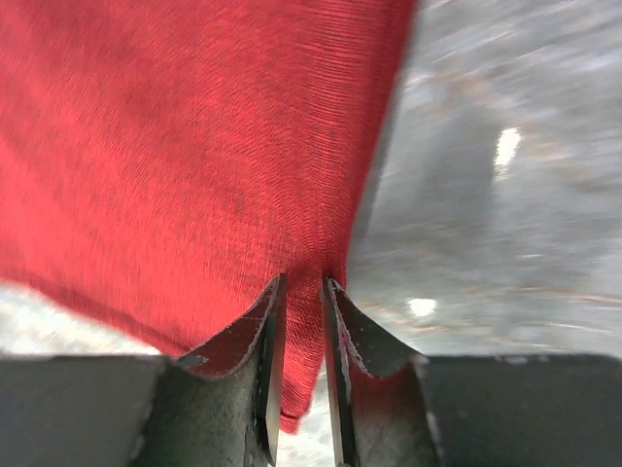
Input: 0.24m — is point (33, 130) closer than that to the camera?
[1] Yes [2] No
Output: 1
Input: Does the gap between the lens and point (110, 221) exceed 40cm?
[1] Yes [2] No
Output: 2
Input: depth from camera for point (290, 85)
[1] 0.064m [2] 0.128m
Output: 2
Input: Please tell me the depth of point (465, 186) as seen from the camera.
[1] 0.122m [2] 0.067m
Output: 1
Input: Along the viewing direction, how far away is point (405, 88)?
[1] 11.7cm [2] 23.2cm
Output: 1
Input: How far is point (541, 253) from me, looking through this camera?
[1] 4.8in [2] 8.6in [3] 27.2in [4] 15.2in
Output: 1
